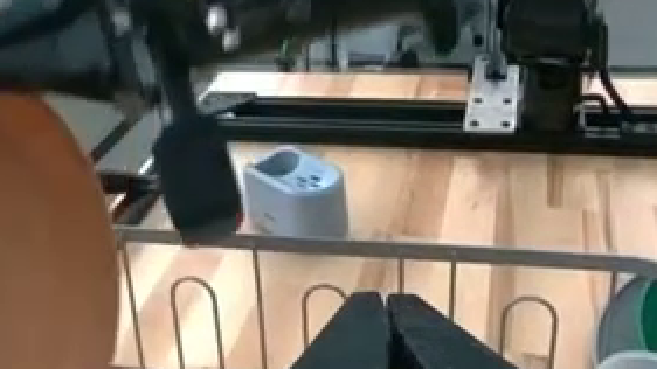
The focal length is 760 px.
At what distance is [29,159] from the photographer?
0.330 metres

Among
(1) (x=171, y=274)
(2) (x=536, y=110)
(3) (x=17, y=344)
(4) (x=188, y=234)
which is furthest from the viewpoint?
(2) (x=536, y=110)

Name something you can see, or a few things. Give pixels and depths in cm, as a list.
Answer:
- small grey-blue gadget (293,195): 60.9 cm

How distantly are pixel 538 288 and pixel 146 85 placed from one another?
1.246ft

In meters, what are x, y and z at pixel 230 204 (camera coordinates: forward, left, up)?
(0.274, 0.036, -0.007)

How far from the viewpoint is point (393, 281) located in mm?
591

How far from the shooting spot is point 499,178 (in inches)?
27.70

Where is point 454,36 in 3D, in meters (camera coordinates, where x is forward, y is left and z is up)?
(0.332, -0.055, 0.065)

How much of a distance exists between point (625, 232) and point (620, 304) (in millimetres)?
125

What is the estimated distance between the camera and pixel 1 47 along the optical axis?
0.292 meters

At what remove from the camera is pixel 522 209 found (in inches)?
25.97

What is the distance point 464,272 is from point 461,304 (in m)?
0.038

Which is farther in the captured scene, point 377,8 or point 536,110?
point 536,110

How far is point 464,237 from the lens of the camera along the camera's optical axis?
0.633 meters

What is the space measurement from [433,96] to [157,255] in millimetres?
363

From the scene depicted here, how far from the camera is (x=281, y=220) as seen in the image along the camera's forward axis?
24.71 inches

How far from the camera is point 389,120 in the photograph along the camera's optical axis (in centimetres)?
80.2

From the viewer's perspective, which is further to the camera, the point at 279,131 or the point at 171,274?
the point at 279,131
